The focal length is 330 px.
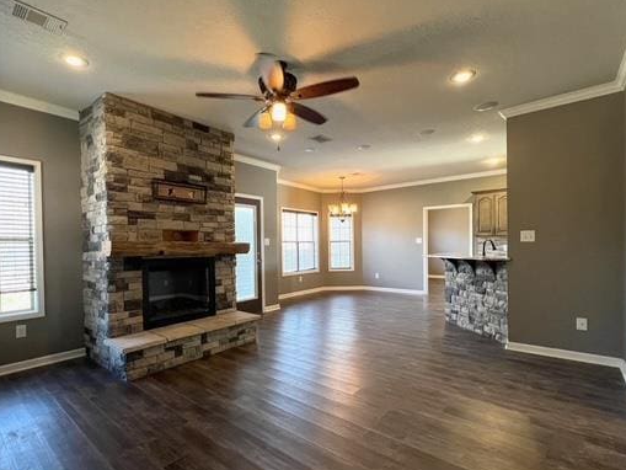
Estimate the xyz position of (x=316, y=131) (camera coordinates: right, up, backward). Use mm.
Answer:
(24, 1402, -4609)

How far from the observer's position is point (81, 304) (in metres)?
3.66

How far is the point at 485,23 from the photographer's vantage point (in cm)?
258

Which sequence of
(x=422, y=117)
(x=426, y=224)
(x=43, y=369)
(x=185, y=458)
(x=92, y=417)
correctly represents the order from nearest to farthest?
(x=185, y=458) → (x=92, y=417) → (x=43, y=369) → (x=422, y=117) → (x=426, y=224)

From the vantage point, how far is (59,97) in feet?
11.0

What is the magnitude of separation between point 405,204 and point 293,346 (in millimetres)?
5818

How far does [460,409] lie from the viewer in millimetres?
2613

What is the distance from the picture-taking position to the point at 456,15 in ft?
8.06

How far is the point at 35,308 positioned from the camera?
10.9ft

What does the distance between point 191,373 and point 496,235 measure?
22.0 feet

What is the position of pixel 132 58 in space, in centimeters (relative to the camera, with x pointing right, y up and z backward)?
(-154, 149, -274)

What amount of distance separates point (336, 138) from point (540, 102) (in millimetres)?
2396

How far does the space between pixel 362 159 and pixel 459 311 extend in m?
3.09

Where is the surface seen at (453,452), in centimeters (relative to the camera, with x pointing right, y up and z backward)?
(86, -135, -206)

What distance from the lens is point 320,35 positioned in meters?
2.55

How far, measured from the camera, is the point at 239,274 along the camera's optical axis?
5826 millimetres

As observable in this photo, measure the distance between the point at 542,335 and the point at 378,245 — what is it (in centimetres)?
544

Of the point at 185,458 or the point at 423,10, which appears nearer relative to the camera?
the point at 185,458

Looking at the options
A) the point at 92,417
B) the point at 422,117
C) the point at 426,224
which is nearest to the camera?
the point at 92,417

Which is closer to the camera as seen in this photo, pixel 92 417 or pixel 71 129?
pixel 92 417

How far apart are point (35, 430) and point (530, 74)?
5.11 metres

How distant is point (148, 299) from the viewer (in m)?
3.60

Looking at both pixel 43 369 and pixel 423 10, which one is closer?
pixel 423 10
